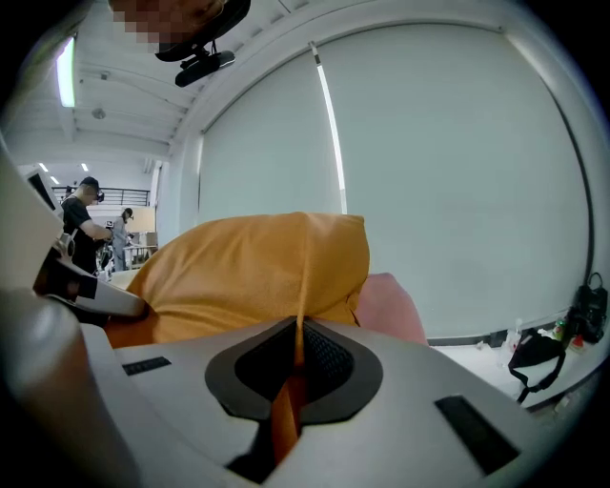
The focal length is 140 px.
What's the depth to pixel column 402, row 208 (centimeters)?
51.6 centimetres
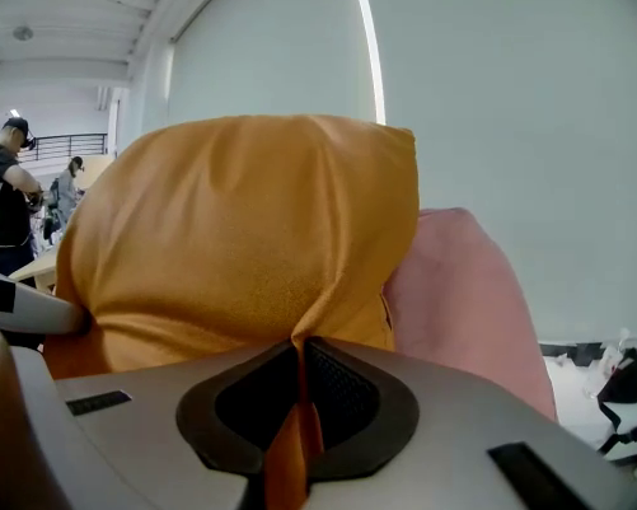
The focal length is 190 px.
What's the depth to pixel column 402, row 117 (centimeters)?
43.1 centimetres
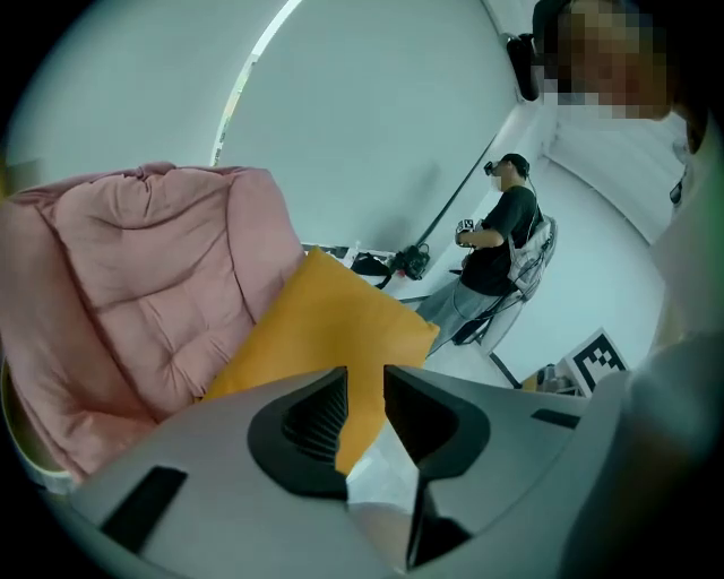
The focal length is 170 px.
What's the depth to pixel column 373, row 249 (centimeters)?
139.7 centimetres
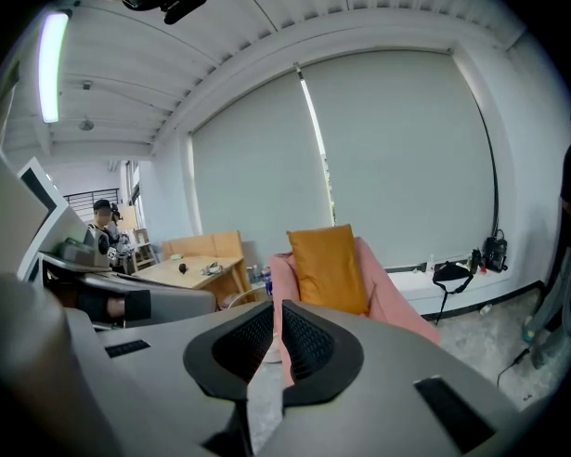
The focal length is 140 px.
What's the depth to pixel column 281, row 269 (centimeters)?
77.3 centimetres
